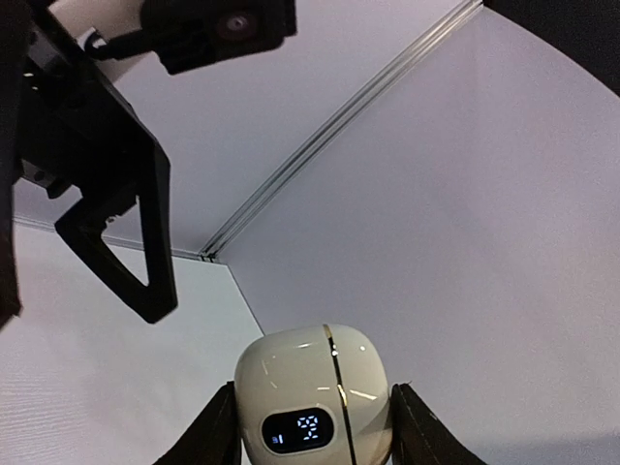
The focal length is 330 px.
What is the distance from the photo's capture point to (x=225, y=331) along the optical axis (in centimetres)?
64.3

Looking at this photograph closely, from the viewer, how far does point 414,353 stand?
0.58m

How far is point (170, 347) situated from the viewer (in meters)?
0.50

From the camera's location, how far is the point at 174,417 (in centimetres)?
40.7

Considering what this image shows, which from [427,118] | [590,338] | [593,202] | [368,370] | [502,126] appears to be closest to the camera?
[368,370]

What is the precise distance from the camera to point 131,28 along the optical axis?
9.6cm

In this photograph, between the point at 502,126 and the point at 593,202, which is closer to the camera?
the point at 593,202

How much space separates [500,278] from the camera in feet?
1.72

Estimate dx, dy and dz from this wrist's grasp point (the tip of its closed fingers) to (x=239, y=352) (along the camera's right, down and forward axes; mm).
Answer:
(-146, 191, 537)

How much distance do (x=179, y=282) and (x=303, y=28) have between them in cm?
54.6

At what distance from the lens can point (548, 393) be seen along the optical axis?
1.432 feet

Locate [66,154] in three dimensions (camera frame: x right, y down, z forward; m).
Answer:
(-0.106, -0.033, 0.113)

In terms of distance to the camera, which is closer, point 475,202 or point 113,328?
point 113,328

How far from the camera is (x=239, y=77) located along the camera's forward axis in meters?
0.53

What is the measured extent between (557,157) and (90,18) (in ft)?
2.27

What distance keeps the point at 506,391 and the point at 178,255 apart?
77.6 centimetres

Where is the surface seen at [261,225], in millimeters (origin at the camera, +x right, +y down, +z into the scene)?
(-123, -15, 803)

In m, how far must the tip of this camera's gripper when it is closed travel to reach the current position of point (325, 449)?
0.02

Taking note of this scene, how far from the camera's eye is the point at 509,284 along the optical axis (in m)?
0.52

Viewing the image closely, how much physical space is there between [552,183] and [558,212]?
2.21 inches

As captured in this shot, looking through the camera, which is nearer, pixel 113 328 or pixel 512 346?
pixel 113 328

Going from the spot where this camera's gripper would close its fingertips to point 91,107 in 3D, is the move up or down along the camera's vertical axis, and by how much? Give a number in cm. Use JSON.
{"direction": "up", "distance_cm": 9.9}

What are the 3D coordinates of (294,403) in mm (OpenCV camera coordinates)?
(-4, 46, 81)

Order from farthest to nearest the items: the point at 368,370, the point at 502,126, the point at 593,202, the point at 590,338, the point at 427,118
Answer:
1. the point at 427,118
2. the point at 502,126
3. the point at 593,202
4. the point at 590,338
5. the point at 368,370

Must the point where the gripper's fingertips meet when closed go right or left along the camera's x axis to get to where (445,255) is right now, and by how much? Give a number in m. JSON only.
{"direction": "right", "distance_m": 0.249}

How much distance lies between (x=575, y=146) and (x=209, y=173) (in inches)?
29.37

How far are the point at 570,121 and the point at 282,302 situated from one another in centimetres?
73.1
